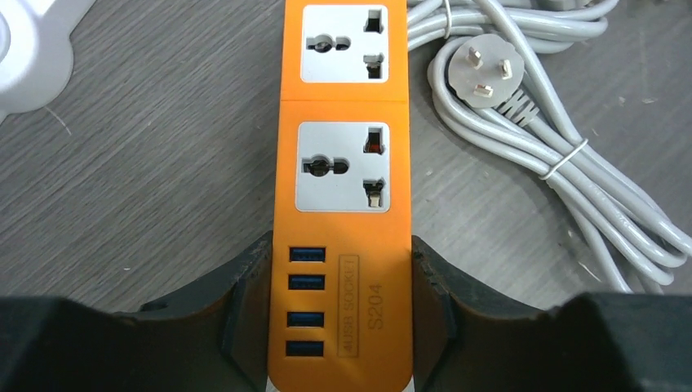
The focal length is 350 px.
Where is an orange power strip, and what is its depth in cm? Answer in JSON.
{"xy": [339, 314], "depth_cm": 11.4}
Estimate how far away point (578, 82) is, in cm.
20.4
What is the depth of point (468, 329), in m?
0.066
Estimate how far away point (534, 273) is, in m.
0.199
